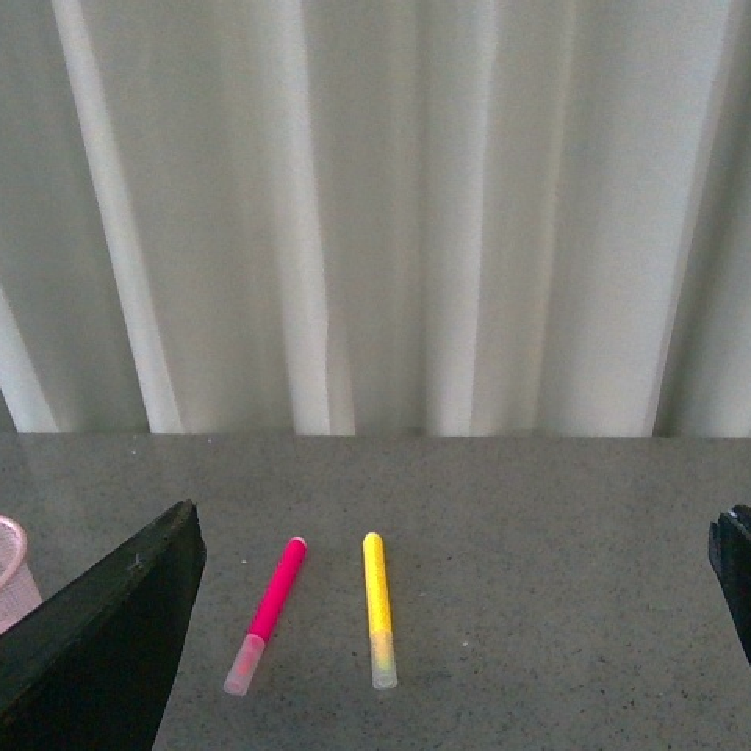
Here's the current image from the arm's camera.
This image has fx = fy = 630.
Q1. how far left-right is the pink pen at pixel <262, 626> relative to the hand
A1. 0.101 m left

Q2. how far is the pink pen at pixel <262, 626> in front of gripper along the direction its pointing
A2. around 0.208 m

